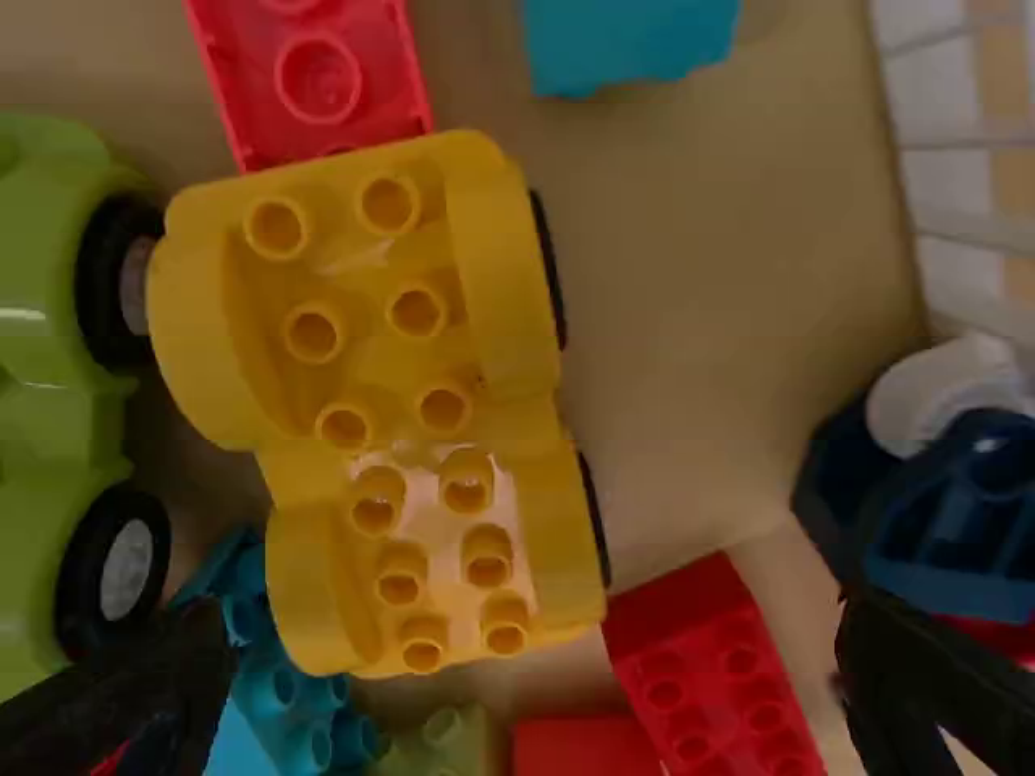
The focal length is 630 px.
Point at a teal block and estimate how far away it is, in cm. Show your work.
Position in the image: (631, 36)
Opposite edges: (526, 49), (730, 49)
Size in pixels = 730 - 526 = 204 px
Physical size ≈ 3.2 cm
Depth = focal length × physical size / size in pixels = 630 × 3.2 / 204 = 9.9 cm
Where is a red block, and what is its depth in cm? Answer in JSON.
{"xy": [308, 73], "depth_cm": 9.9}
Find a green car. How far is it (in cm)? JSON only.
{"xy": [41, 421], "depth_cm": 9.7}
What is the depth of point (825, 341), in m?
0.131
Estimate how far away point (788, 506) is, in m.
0.142
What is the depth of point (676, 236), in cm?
12.2
